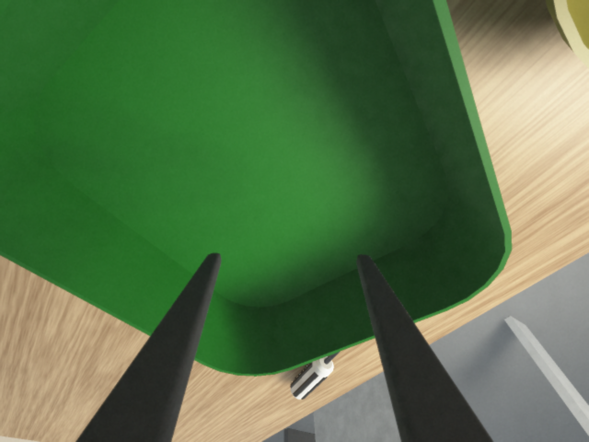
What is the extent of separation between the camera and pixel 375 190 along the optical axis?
170 millimetres

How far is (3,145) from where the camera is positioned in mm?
126

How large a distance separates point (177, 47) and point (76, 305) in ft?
0.71

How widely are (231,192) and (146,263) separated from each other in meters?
0.07

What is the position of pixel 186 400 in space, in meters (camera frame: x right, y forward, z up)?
(-0.130, 0.337, -0.215)

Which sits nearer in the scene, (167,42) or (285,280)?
(167,42)

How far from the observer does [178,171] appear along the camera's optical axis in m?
0.16

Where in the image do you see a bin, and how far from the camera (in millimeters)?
(247, 165), 158 millimeters

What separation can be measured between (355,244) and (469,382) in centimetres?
240.5

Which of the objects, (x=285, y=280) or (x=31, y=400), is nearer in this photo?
(x=285, y=280)

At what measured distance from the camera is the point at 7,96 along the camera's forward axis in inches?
4.43

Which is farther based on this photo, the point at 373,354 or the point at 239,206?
the point at 373,354

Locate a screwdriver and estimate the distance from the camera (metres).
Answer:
(312,377), 0.274 metres

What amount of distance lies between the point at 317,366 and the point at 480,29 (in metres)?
0.27

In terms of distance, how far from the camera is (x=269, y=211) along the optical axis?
0.579 ft

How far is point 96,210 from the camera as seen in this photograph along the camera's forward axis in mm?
166

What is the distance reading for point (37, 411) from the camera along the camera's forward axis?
0.34 meters

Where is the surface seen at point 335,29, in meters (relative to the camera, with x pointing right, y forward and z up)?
(0.018, 0.121, 0.083)

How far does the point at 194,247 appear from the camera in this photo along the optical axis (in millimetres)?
192
